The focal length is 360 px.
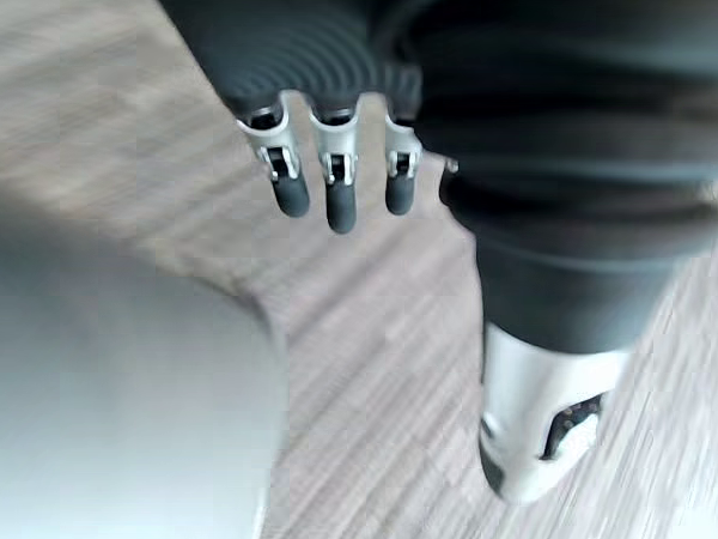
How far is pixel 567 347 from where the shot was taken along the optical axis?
0.286 ft

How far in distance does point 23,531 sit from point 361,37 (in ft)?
0.454

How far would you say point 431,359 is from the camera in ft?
2.504

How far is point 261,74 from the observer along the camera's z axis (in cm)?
7.7

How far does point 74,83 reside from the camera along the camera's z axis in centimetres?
48.9

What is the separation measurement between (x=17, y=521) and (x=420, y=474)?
756 millimetres

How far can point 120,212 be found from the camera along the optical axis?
1.638ft

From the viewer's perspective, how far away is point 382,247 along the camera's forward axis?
718 millimetres

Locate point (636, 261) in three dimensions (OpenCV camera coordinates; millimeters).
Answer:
(38, -1, 48)

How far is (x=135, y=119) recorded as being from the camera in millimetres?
521

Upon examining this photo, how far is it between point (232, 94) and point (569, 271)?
3.27 inches

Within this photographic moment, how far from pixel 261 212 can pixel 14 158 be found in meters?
0.293

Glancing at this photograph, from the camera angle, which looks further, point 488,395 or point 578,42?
point 488,395

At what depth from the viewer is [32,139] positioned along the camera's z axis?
1.512 feet

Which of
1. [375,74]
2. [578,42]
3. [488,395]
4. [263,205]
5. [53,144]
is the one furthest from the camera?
[263,205]

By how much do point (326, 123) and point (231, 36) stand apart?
8.4 centimetres

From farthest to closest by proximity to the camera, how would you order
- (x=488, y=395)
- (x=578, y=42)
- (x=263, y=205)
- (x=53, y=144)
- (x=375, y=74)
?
1. (x=263, y=205)
2. (x=53, y=144)
3. (x=488, y=395)
4. (x=375, y=74)
5. (x=578, y=42)

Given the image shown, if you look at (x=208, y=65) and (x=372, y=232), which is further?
(x=372, y=232)

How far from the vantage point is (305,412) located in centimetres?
60.0

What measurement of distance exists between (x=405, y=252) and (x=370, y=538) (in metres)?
0.549

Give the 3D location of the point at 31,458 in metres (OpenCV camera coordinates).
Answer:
(-0.090, 0.052, 0.100)

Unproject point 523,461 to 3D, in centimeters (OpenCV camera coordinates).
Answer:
(6.0, 7.0, 12.6)
